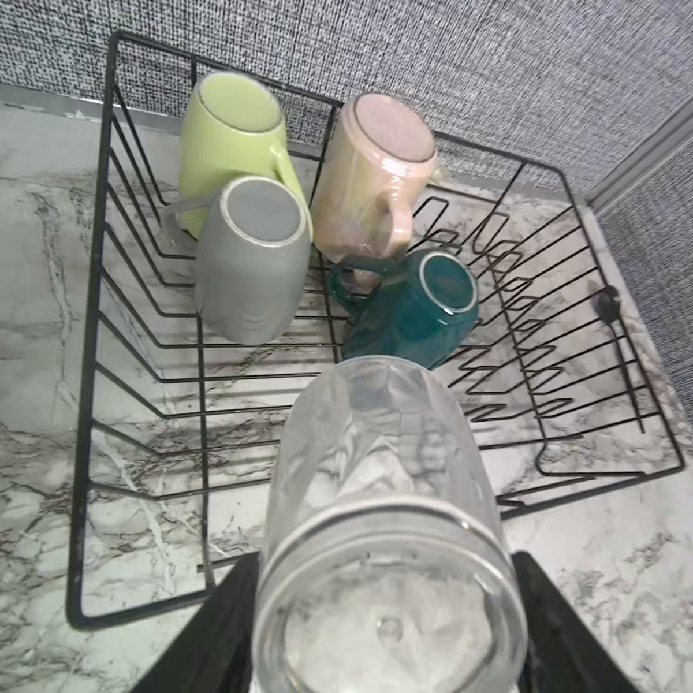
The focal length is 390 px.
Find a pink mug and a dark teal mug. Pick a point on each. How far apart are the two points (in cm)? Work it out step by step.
Pink mug: pixel (380, 160), depth ≈ 27.9 cm
Dark teal mug: pixel (414, 319), depth ≈ 26.2 cm
Offset in the image plane ≈ 11.1 cm
Depth offset = 27.9 - 26.2 = 1.7 cm
Straight-line distance = √(offset in the image plane² + depth offset²) = √(11.1² + 1.7²) = 11.2 cm
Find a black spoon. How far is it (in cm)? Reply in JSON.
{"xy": [607, 299], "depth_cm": 57.6}
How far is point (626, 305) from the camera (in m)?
0.619
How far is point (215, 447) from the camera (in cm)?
29.2
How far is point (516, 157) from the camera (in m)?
0.419
